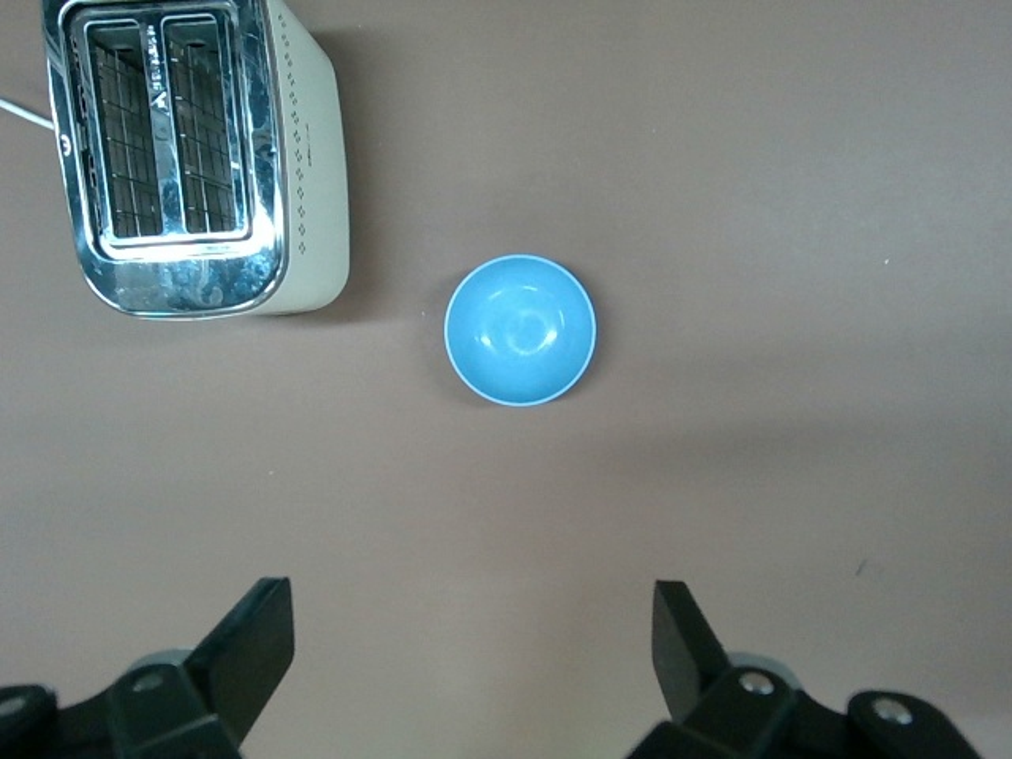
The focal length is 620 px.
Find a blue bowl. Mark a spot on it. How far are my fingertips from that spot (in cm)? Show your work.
Where the fingertips would meet: pixel (472, 618), depth ≈ 16.4 cm
Blue bowl: pixel (522, 328), depth ≈ 58.4 cm
Forward = object depth − fingertip depth = 58.4 − 16.4 = 42.0 cm
Right of the fingertips ≈ 2.1 cm
Down from the fingertips ≈ -11.8 cm
Total distance = √(forward² + right² + down²) = √(42.0² + 2.1² + (-11.8)²) = 43.7 cm
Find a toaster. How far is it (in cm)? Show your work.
Location: (198, 109)
Edges: (61, 163), (342, 144)
Size in pixels = √((342 − 61)² + (163 − 144)²) = 282 px
Physical size ≈ 20.7 cm
Distance = focal length × physical size ÷ size in pixels = 620 × 20.7 ÷ 282 = 45.5 cm
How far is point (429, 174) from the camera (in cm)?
58.5
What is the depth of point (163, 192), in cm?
43.6
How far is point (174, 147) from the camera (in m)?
0.430
